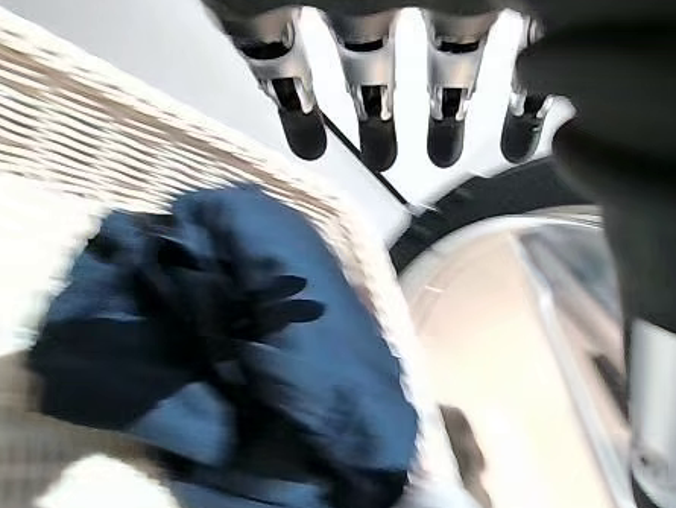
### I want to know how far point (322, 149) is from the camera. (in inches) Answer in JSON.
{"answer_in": 6.7}

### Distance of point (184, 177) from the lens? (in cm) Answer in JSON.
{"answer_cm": 30.2}

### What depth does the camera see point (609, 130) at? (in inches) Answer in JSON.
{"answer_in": 2.2}

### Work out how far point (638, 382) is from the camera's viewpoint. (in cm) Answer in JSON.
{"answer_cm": 7.2}

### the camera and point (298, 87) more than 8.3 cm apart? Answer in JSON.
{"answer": true}

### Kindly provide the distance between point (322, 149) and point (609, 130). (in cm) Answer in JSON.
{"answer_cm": 12.4}

